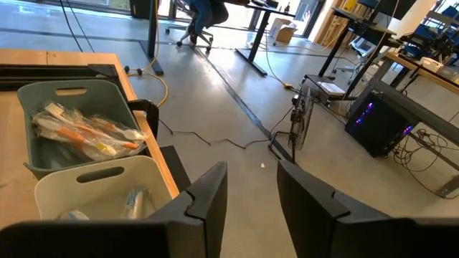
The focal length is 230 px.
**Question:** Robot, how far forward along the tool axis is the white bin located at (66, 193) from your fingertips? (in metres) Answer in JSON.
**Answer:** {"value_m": 0.151}

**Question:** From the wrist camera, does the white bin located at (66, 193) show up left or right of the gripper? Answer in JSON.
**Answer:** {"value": "left"}

